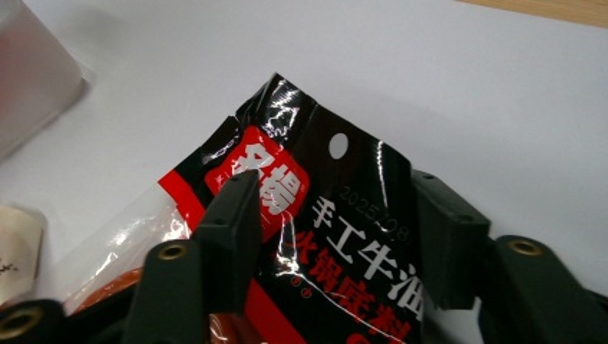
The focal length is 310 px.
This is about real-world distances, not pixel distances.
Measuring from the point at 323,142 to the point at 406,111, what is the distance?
0.055m

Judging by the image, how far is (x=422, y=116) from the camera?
0.131m

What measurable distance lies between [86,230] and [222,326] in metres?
0.105

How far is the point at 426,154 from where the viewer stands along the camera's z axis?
121 mm

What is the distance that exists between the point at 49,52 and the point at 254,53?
4.48 inches

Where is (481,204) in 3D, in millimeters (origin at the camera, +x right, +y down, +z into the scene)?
(61, 11, 106)

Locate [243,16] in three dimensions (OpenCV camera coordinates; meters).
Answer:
(-0.040, -0.104, 0.207)

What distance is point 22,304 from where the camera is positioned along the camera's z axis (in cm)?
5.6

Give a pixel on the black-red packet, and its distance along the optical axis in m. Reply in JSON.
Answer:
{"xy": [337, 242], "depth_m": 0.086}

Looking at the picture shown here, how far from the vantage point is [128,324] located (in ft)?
0.158

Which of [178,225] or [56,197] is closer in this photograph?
[178,225]

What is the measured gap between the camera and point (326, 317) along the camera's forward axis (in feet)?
0.256

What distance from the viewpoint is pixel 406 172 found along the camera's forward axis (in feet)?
0.258

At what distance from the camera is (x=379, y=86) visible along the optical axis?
146 mm

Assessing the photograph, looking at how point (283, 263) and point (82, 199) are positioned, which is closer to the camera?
point (283, 263)

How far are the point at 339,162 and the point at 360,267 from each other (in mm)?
31

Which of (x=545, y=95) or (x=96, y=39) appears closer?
(x=545, y=95)

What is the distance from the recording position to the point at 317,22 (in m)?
0.185
